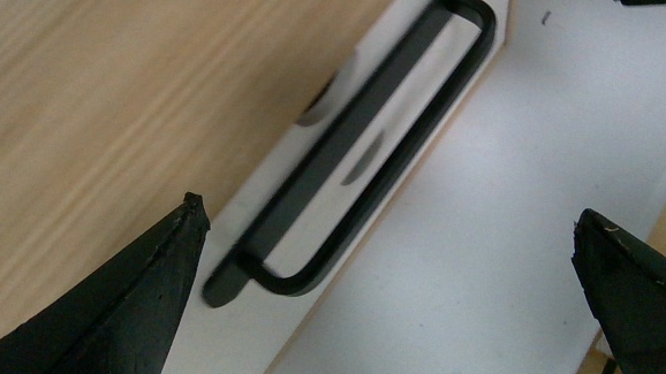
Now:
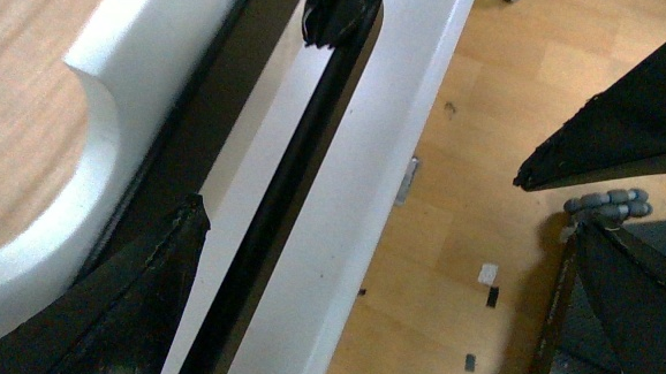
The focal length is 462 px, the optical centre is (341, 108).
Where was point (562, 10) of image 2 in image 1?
out of view
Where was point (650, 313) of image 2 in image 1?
on the gripper
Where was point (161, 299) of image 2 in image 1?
on the gripper
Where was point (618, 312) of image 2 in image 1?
on the gripper
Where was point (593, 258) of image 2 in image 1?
on the gripper
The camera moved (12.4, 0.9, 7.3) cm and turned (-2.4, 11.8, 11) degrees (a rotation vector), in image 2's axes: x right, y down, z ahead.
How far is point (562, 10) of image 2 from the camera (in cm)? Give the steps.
Same point in image 1: out of view, so can't triangulate
Depth ≈ 101.6 cm
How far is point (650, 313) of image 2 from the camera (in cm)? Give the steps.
Same point in image 1: it moves with the camera, so can't triangulate
Depth ≈ 7.8 cm
